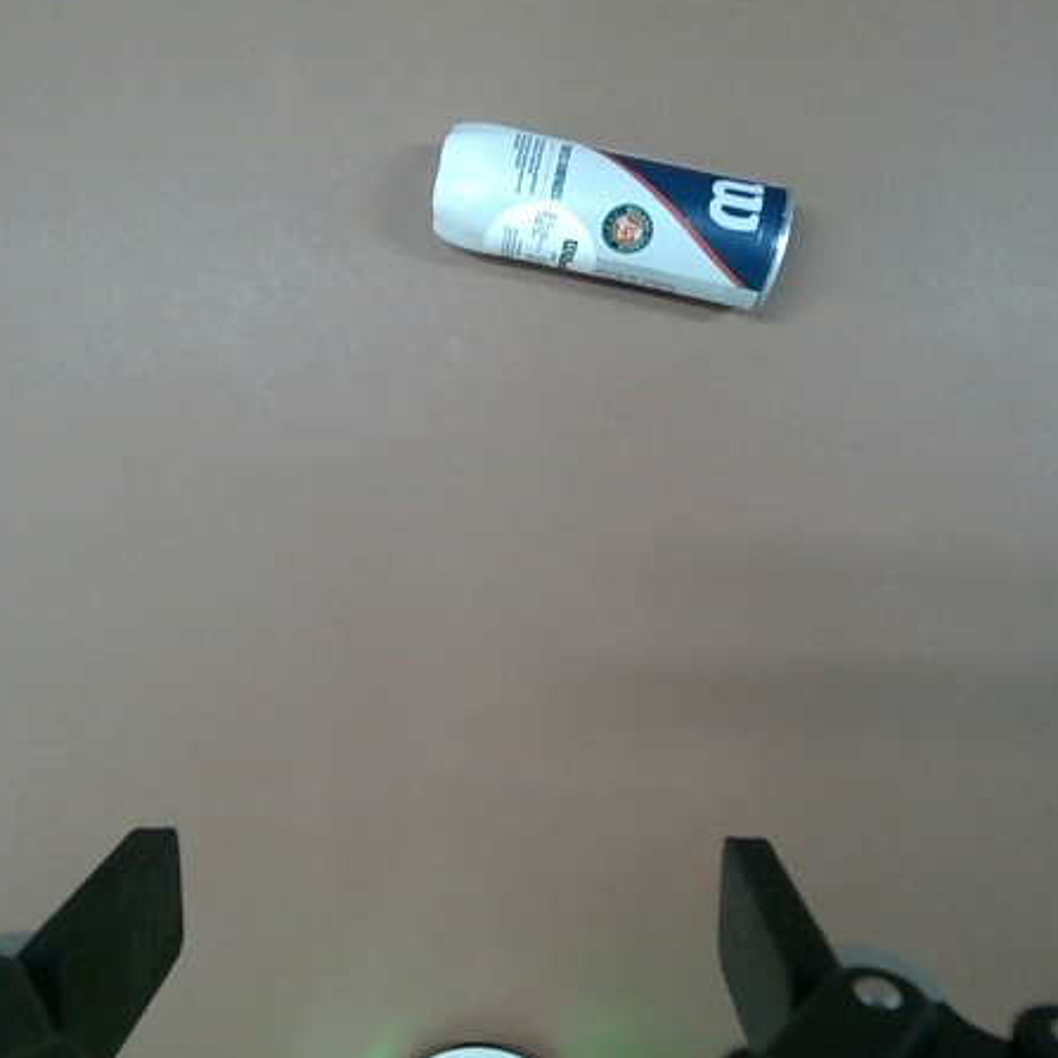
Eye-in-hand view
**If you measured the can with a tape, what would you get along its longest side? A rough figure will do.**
about 0.21 metres

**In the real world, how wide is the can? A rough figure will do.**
about 0.07 metres

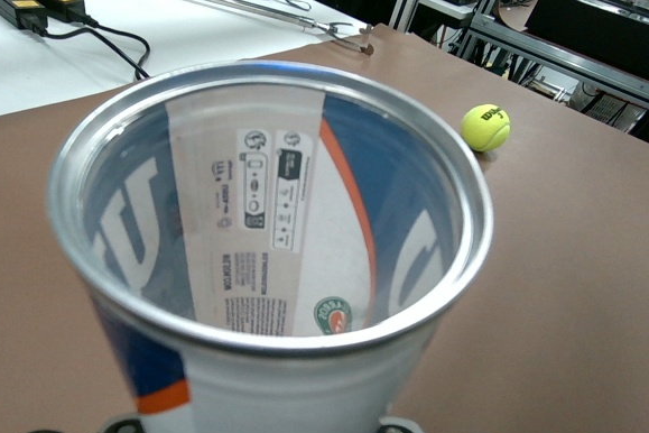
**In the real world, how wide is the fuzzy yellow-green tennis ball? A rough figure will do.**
about 0.07 metres

